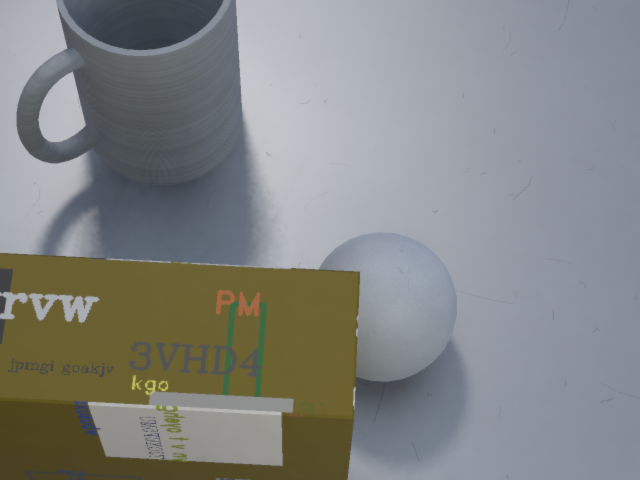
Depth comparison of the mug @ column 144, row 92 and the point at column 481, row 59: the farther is the point at column 481, row 59.
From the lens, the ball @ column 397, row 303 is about 643 mm away.
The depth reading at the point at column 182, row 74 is 657 mm.
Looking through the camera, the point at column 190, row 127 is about 698 mm away.
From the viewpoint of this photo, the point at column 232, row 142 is 745 mm away.
